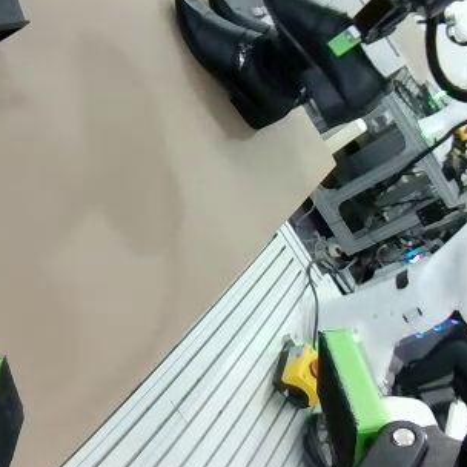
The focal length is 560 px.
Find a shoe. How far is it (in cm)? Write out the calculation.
Location: (243, 59)
Edges: (209, 71), (257, 32)
Size in the image = √((257 - 209)² + (71 - 32)²) = 62 px
Real size ≈ 10.0 cm
Distance = focal length · real size / size in the image = 560 · 10.0 / 62 = 90.3 cm
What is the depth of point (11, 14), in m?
0.526
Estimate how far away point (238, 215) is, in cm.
76.3
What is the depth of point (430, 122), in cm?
245.1
